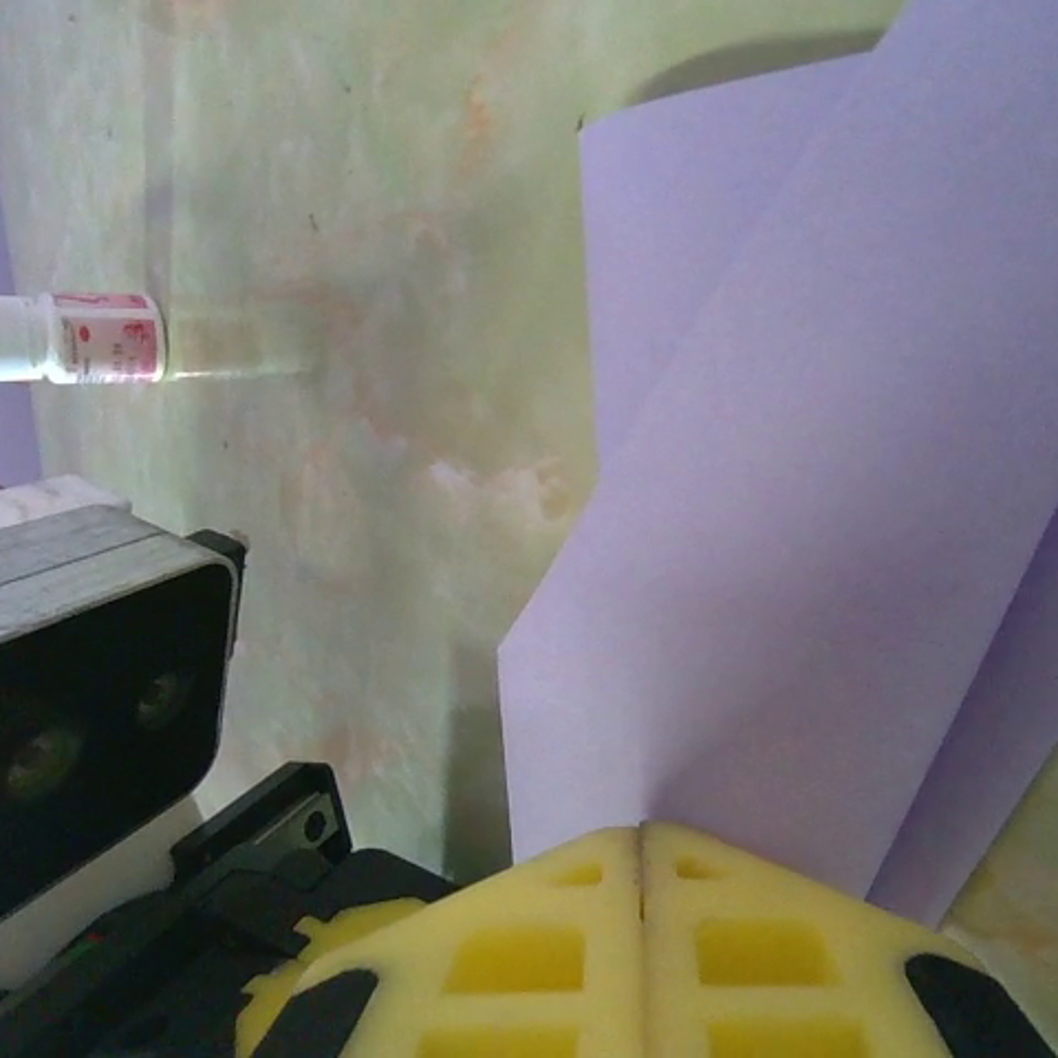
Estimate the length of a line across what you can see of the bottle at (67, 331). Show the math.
Actual size ≈ 2.8 cm
Edges: (67, 294), (67, 382)
Apparent size = 382 − 294 = 88 px
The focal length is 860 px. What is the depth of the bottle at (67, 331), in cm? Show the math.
Depth = focal length × actual size ÷ apparent size = 860 × 2.8 ÷ 88 = 27.4 cm
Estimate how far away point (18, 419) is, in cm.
60.3
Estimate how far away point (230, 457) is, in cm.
25.0
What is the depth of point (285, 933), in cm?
13.1
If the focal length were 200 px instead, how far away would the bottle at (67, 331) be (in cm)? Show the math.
Depth = focal length × actual size ÷ apparent size = 200 × 2.8 ÷ 88 = 6.4 cm
